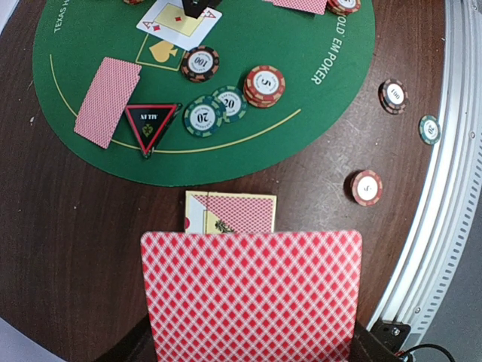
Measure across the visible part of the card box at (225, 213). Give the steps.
Physical size ≈ 9.1 cm
Edge pixels: (184, 211), (275, 216)
Size in the image = √((275 - 184)² + (216 - 211)²) = 91 px
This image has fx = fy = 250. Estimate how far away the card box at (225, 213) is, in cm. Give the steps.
Distance from the camera = focal length · physical size / size in the image = 250 · 9.1 / 91 = 25.0 cm
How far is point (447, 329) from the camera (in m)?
0.30
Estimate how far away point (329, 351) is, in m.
0.07
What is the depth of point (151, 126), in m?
0.25
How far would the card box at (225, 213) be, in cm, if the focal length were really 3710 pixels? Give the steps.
Distance from the camera = focal length · physical size / size in the image = 3710 · 9.1 / 91 = 371.0 cm
